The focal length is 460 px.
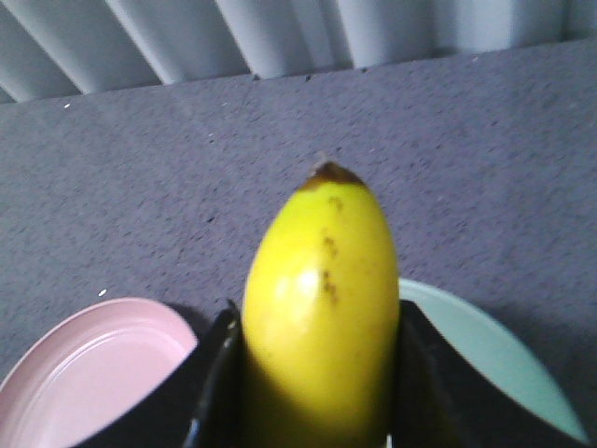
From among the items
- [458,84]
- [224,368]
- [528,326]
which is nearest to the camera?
[224,368]

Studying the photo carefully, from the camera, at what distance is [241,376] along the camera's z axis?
0.09 m

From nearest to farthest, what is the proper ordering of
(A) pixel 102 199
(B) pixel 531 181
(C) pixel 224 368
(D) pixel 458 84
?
(C) pixel 224 368
(B) pixel 531 181
(D) pixel 458 84
(A) pixel 102 199

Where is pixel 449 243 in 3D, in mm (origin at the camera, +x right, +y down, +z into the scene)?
(111, 22, 347)

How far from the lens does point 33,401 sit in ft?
1.24

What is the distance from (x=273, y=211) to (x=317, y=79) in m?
0.18

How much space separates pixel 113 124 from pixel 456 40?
16.77 inches

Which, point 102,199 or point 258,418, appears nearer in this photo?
point 258,418

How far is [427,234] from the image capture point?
35.6 centimetres

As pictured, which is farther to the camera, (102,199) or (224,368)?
(102,199)

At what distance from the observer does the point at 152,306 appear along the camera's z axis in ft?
1.21

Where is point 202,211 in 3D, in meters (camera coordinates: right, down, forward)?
(-0.098, -0.003, 0.451)

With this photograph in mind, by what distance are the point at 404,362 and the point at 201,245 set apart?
361 millimetres

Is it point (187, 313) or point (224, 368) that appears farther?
point (187, 313)

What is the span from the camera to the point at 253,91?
0.54m

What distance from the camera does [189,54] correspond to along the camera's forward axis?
564 millimetres

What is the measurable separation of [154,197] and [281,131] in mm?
152

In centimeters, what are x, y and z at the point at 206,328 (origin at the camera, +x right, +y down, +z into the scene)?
(-7.7, 9.2, 37.0)

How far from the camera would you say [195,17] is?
1.697ft

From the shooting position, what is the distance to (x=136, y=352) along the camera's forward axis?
1.224ft

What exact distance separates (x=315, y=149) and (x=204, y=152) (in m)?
0.13

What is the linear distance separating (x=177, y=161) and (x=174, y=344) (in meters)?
0.22

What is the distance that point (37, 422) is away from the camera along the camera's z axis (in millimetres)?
368
